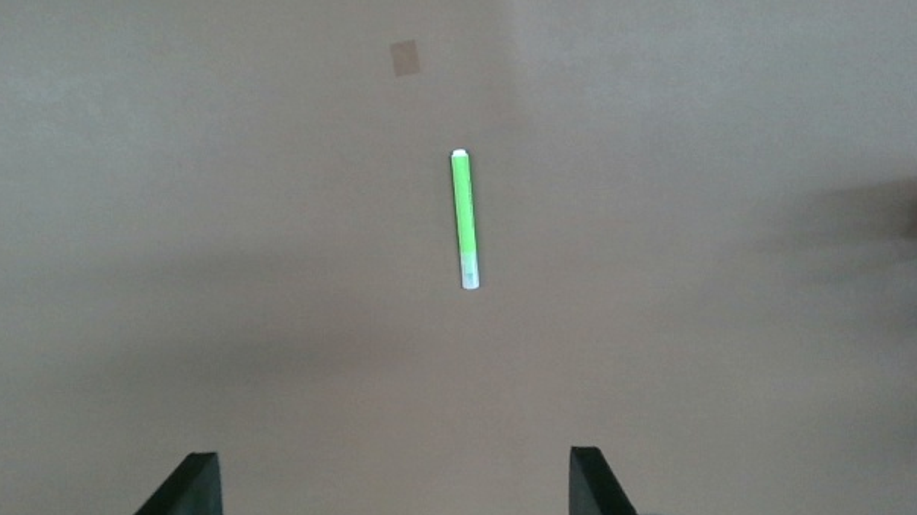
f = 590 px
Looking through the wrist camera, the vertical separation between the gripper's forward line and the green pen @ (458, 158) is 101 mm up.
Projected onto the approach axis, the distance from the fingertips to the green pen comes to 397 mm.
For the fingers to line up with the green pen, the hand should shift 31 mm right.
